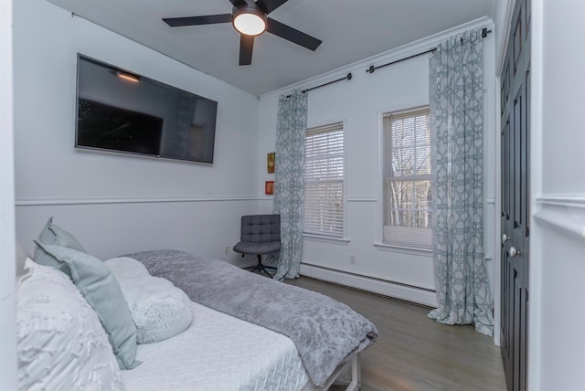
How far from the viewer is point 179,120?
3.12m

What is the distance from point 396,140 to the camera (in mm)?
3000

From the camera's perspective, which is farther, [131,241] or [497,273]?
[131,241]

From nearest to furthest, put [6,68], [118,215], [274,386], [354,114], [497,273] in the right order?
[6,68]
[274,386]
[497,273]
[118,215]
[354,114]

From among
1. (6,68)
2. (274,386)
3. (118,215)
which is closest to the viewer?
(6,68)

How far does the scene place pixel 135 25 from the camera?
8.40 ft

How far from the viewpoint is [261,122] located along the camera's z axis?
4273mm

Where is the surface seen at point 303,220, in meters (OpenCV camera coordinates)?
(0.15, 0.36, 3.71)

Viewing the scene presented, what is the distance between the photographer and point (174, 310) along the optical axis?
1179mm

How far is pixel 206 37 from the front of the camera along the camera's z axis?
2717mm

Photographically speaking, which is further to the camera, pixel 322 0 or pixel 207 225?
pixel 207 225

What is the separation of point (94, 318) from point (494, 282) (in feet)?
9.45

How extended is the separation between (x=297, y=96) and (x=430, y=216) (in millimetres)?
2373

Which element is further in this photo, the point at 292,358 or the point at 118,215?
the point at 118,215

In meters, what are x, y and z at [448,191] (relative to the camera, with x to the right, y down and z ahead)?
(1.48, -0.04, 2.47)

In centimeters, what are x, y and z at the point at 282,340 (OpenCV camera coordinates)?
(-4, 65, 117)

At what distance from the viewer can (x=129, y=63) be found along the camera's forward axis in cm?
281

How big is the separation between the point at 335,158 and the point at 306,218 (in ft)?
3.17

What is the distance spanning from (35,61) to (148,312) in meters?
2.52

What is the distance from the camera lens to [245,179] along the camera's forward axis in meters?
4.08

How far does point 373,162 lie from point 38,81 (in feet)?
10.8

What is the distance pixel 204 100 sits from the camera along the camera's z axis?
3.33 m

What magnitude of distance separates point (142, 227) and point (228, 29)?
2283 millimetres
